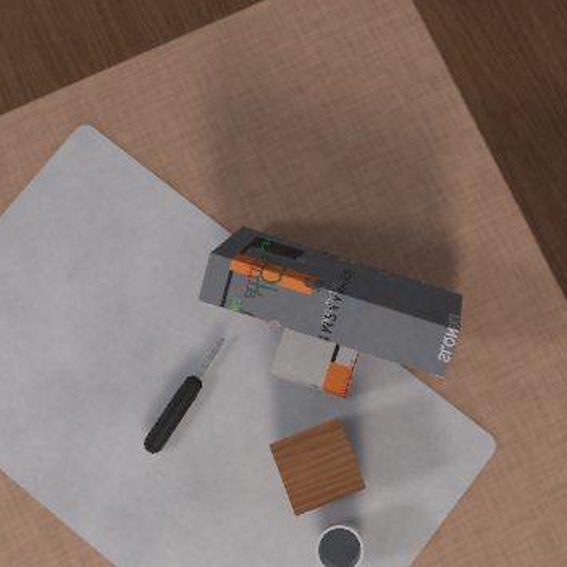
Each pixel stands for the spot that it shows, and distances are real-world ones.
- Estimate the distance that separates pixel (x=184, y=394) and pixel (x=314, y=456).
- 10.4 centimeters
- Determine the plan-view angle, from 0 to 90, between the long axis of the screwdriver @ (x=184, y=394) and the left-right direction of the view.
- 57°
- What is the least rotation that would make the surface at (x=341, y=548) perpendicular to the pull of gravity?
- 0°
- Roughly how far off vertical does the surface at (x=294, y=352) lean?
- 90°
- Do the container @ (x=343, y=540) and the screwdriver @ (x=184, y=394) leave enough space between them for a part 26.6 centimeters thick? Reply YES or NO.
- NO
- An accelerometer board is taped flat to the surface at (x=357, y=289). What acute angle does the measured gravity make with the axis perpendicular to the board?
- 64°
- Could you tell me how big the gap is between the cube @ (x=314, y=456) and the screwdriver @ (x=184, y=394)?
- 6.2 centimeters
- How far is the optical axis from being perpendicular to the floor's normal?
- 80°
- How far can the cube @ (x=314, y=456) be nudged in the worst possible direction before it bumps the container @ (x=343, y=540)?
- 1.5 centimeters
